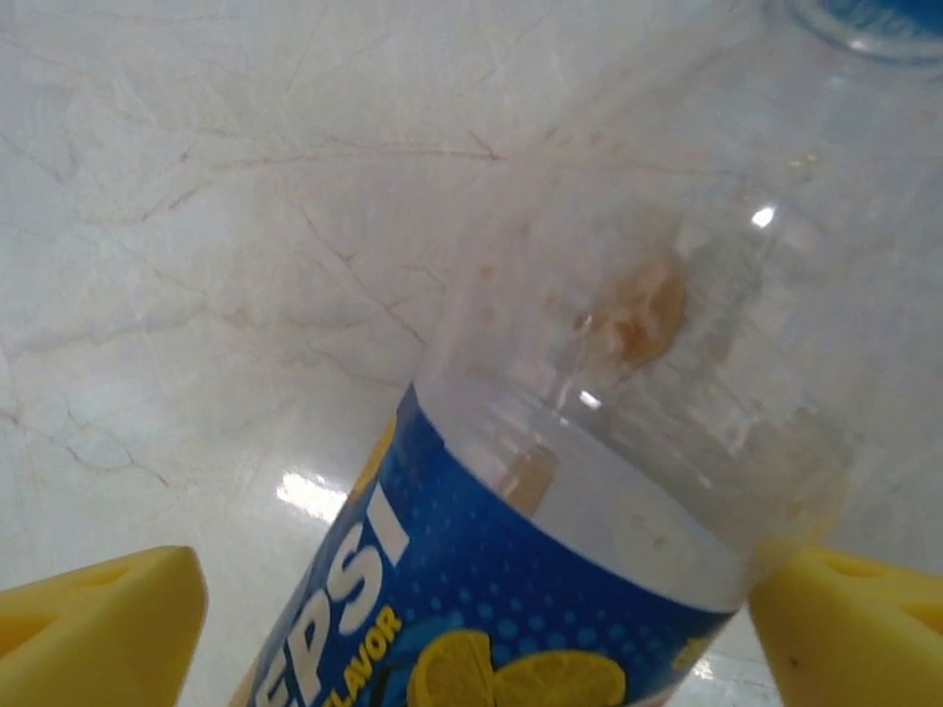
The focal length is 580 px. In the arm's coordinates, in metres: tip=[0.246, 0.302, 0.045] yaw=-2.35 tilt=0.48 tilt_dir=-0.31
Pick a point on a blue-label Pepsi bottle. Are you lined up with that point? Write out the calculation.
Blue-label Pepsi bottle: pixel (590, 486)
Spot straight below the gripper: (473, 573)
Offset right in the picture: about 0.019 m
Offset up in the picture: about 0.021 m
Picture right, in the arm's axes = (cos(yaw), sin(yaw)) = (cos(-2.35), sin(-2.35)) = (-0.703, -0.711)
Picture up, in the arm's axes = (-sin(yaw), cos(yaw)) = (0.711, -0.703)
Move = offset right * picture right + offset up * picture up = 0.019 * (-0.703, -0.711) + 0.021 * (0.711, -0.703) = (0.002, -0.028) m
New position = tip + move = (0.246, 0.302) + (0.002, -0.028) = (0.248, 0.274) m
Length of the move = sqrt(0.002^2 + (-0.028)^2) = 0.028 m
Lined up (within 0.02 m)? 0.028 >= 0.02, so no
